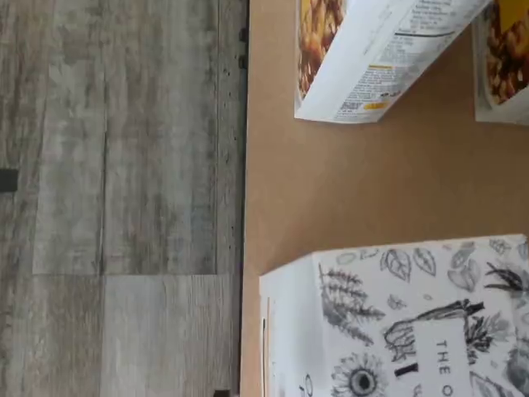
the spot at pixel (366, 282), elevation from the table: 0.183 m
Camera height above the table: 0.320 m
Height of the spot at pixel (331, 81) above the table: 0.066 m
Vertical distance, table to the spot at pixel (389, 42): 0.113 m
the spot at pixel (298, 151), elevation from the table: 0.000 m
